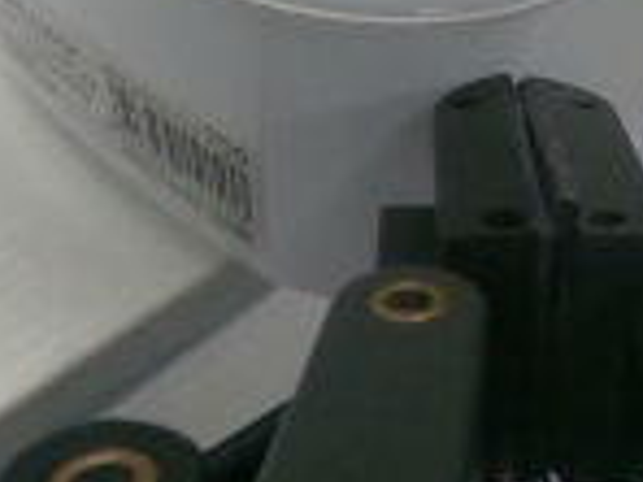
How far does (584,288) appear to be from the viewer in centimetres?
8.4

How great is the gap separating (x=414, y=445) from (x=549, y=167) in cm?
4.4

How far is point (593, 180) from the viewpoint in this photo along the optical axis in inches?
3.61

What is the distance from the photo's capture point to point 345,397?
67 millimetres

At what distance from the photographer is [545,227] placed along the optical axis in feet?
0.281

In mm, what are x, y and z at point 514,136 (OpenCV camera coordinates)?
(22, -12, 105)

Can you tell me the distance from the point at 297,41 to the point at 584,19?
0.161 feet

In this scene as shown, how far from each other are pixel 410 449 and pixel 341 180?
0.282ft

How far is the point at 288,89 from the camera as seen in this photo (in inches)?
5.02

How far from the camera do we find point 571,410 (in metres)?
0.087

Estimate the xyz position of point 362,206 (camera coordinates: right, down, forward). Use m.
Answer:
(0.007, -0.006, 0.148)

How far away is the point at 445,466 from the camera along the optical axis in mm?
59

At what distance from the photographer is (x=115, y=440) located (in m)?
0.067

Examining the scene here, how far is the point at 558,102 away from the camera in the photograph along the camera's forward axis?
11.5 cm

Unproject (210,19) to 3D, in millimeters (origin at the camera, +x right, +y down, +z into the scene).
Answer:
(-14, -30, 128)
